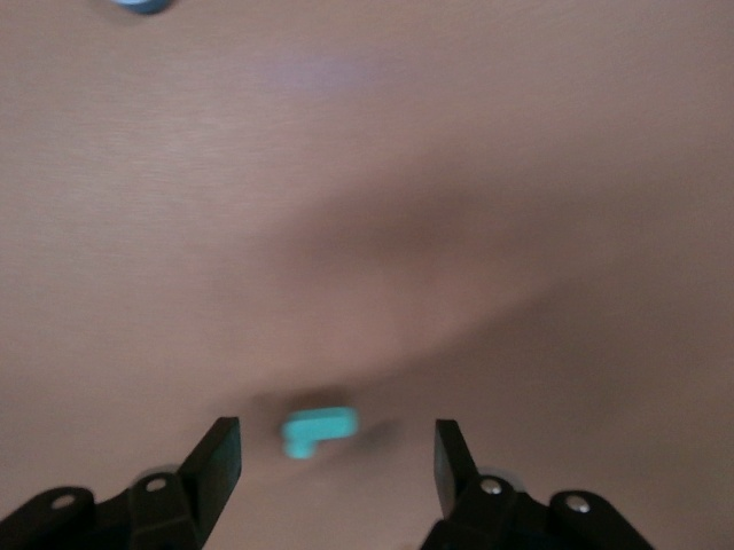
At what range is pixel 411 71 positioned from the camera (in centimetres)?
15.6

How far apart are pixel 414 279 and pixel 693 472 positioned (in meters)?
0.15

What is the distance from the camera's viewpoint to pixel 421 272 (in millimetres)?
169

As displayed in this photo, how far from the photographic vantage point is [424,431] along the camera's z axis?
0.18 metres

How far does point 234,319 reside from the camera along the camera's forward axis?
17.0cm

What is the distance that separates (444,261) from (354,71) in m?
0.08

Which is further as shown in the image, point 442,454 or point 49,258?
point 49,258

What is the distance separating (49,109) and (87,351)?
8.8 centimetres

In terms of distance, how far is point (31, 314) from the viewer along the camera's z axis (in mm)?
166

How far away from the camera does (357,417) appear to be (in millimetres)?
180

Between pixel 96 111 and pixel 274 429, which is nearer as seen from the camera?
pixel 96 111

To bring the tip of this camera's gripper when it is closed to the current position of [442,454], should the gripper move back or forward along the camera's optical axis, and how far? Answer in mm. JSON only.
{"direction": "back", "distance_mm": 28}

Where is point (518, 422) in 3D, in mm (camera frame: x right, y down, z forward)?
(62, 60, 183)

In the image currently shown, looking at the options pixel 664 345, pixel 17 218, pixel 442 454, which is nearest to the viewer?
pixel 442 454

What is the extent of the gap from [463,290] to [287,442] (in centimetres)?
9.4

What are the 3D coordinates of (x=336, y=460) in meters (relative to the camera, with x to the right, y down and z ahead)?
(-0.014, 0.076, 0.183)

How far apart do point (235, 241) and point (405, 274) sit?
65 millimetres

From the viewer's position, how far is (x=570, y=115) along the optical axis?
161 millimetres

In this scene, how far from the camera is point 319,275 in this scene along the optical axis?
0.552ft

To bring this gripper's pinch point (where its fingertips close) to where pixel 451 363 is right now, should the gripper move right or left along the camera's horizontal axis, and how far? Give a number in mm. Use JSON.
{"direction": "right", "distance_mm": 43}

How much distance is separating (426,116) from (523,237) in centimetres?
5.8

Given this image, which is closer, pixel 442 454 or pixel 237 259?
pixel 442 454

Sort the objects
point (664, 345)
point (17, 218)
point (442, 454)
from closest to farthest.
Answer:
1. point (442, 454)
2. point (17, 218)
3. point (664, 345)

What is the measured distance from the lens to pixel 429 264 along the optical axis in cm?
16.9

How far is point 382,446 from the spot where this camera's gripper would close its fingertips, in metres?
0.03

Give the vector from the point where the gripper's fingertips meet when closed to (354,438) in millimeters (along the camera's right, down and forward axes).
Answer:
(5, 6, 18)

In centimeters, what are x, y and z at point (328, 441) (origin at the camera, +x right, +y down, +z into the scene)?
(-1.7, 6.8, 18.1)
